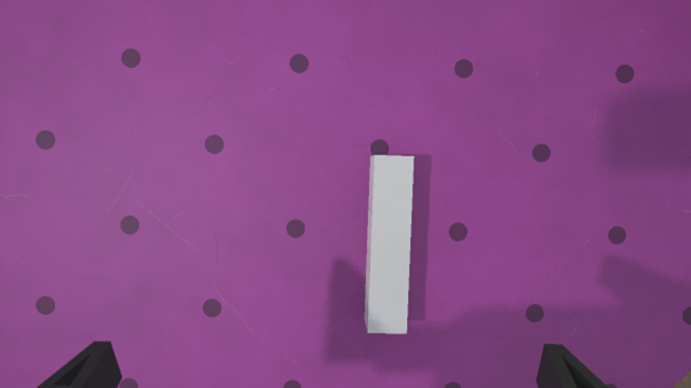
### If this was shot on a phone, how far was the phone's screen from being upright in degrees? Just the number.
87

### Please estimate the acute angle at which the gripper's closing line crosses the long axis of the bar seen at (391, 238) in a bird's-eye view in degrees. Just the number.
88

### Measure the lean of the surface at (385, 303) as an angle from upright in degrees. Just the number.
90

